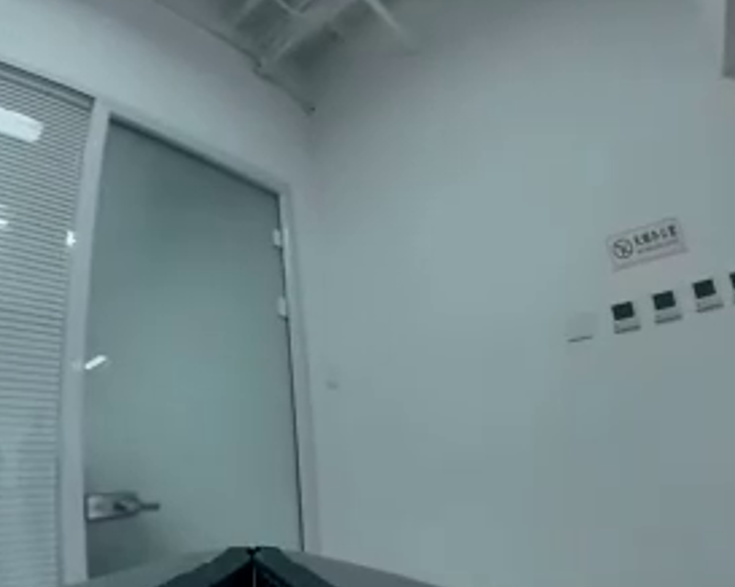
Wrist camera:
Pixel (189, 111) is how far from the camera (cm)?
around 153.5 cm
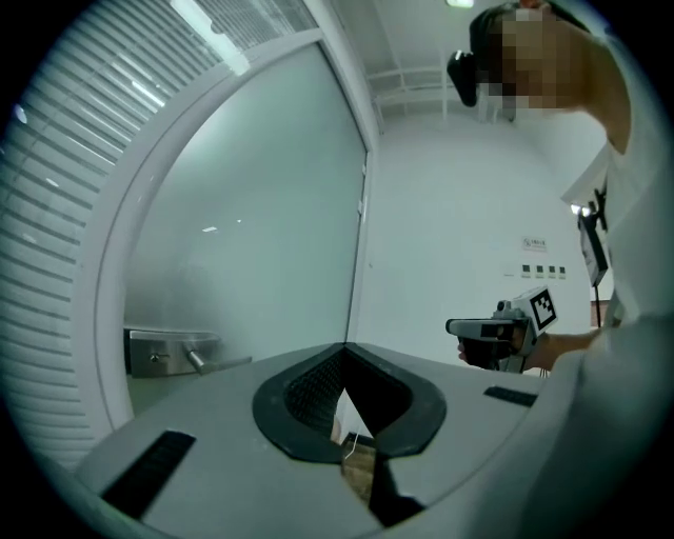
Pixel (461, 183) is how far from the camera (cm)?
around 102.8 cm
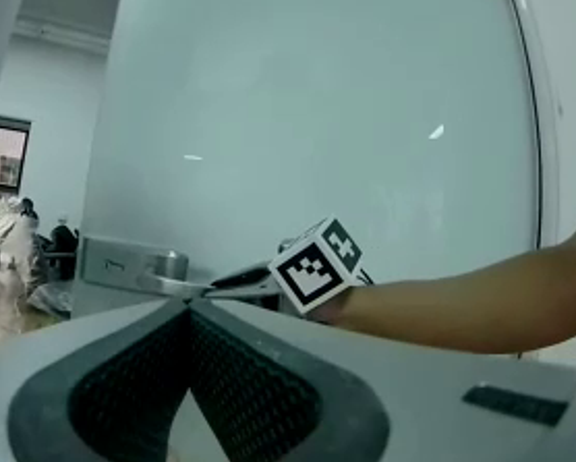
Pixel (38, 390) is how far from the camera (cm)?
around 5.6 cm
